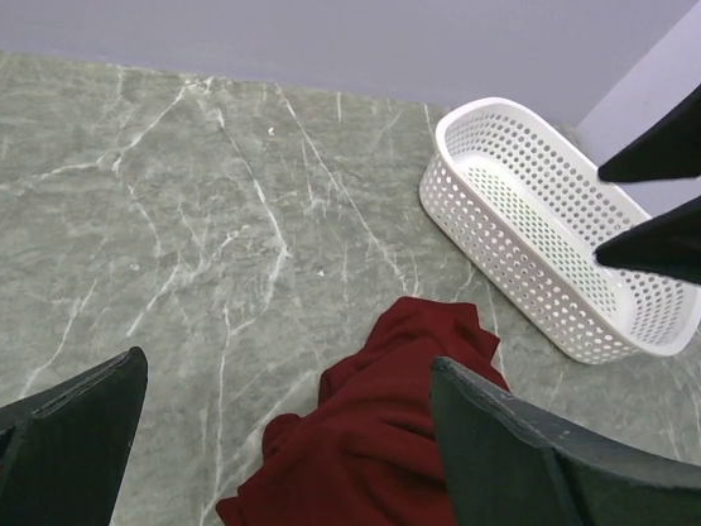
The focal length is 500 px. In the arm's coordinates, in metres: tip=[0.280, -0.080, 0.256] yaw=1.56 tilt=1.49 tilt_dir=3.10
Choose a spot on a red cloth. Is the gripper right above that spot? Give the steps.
Red cloth: pixel (341, 521)
Where the gripper would land: (175, 520)
Offset right in the picture ≈ 0.096 m
Offset up in the picture ≈ -0.004 m
Picture right, in the arm's axes = (cos(yaw), sin(yaw)) = (cos(1.56), sin(1.56)) = (0.011, 1.000)
Picture up, in the arm's axes = (-sin(yaw), cos(yaw)) = (-1.000, 0.011)
Move = offset right * picture right + offset up * picture up = 0.096 * (0.011, 1.000) + (-0.004) * (-1.000, 0.011) = (0.005, 0.096) m
Goal = tip + move = (0.280, -0.080) + (0.005, 0.096) = (0.285, 0.016) m
Length of the move = sqrt(0.005^2 + 0.096^2) = 0.096 m
Lined up (within 0.02 m)? 0.096 >= 0.02, so no
